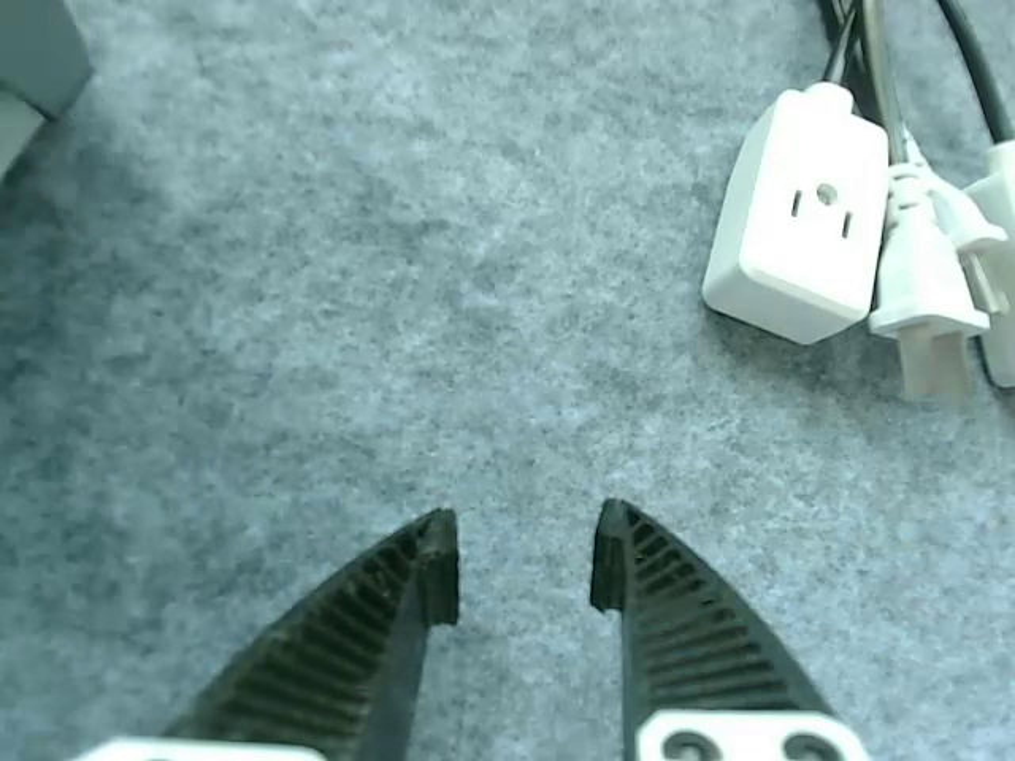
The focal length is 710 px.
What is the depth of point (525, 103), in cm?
15.7
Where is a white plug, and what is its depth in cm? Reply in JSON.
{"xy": [801, 222], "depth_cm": 14.5}
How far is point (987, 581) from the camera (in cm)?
16.1
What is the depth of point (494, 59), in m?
0.16
